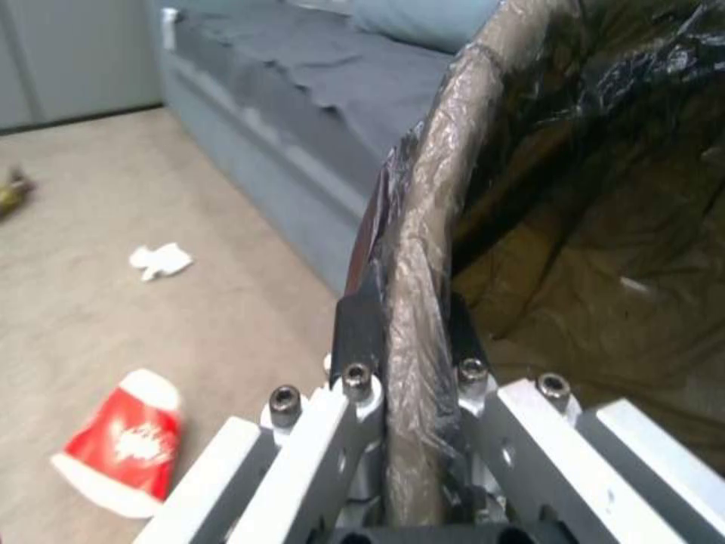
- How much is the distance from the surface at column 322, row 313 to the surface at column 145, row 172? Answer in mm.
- About 643 millimetres.
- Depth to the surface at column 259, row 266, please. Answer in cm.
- About 78.6 centimetres.
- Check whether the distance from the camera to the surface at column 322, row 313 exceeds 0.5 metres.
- Yep.
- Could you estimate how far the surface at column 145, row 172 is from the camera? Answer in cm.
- About 101.1 centimetres.
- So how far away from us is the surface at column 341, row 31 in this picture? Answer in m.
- About 1.015 metres.
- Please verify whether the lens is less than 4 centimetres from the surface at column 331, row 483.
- Nope.
